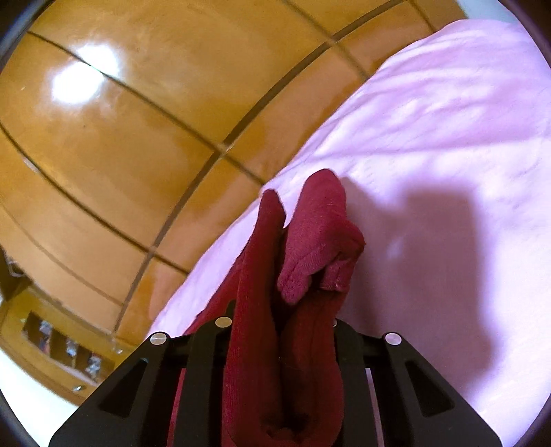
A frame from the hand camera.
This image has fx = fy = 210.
Input: distance from pixel (262, 169) to pixel (101, 305)? Give it in centimetres.
Output: 94.2
Input: i need the depth for pixel (310, 369)
Give it in centimetres.
Output: 5.9
Input: Relative to pixel (184, 110), how far back does pixel (101, 305) sit? Give it in centimetres.
Output: 29.8
Input: Tell me the distance from the camera to pixel (122, 162). Give it in centimetres.
Output: 42.1
Input: Could you check if pixel (136, 147) is closer to the camera than 21 centimetres?
Output: No
